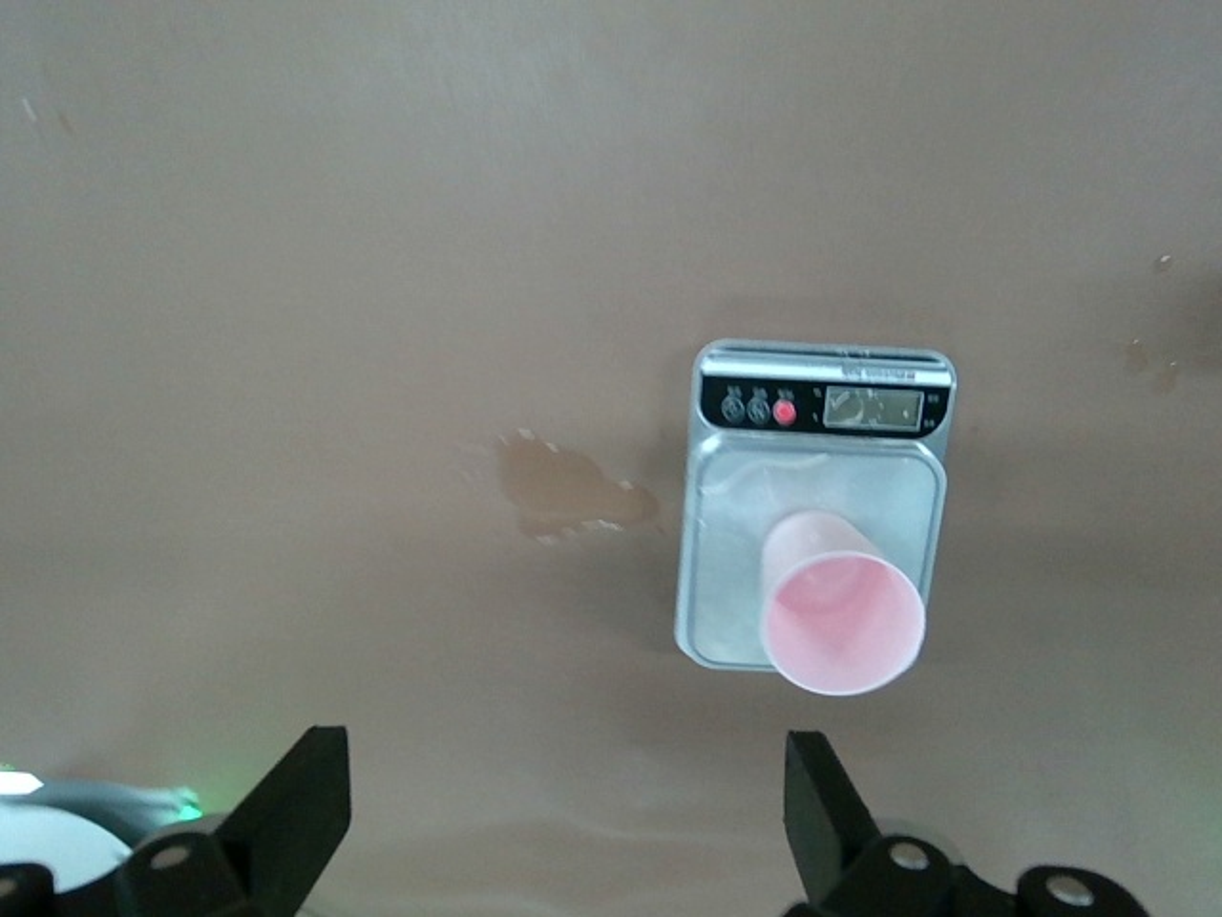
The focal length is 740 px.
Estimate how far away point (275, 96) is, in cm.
40.0
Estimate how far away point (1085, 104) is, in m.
0.381
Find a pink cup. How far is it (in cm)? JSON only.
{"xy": [842, 629], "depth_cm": 36.2}
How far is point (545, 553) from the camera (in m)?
0.475
